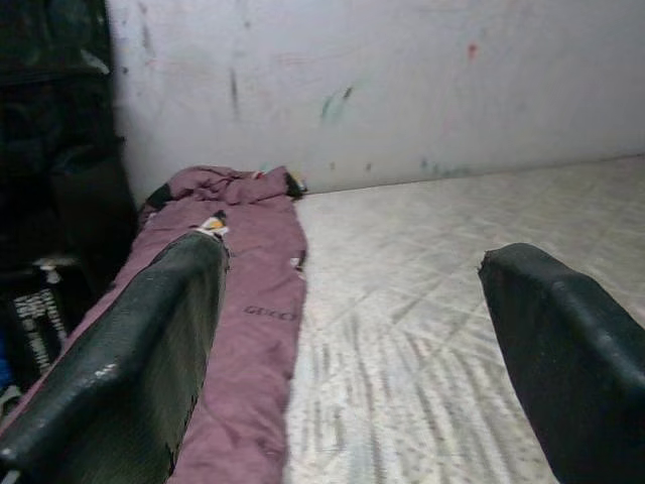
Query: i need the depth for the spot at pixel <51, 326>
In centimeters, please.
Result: 110.1
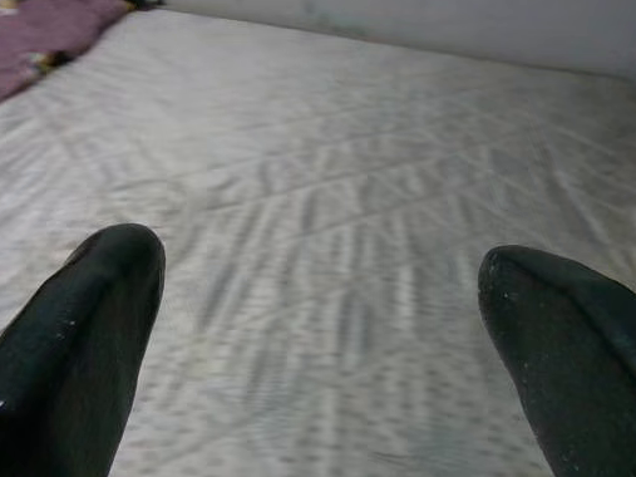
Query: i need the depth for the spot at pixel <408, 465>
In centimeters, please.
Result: 41.8
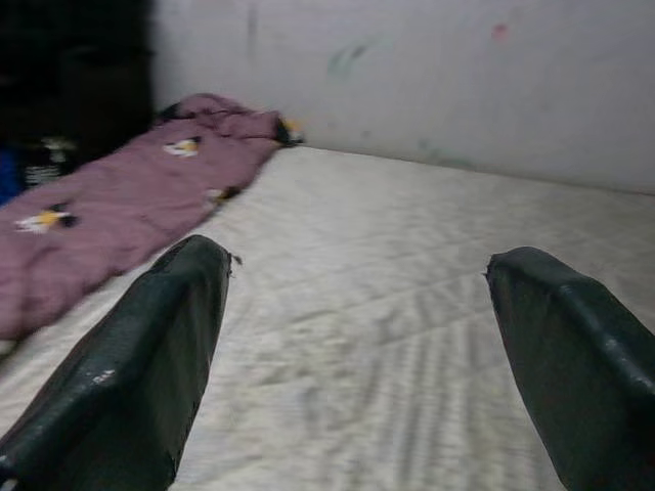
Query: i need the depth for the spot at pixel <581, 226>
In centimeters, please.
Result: 97.1
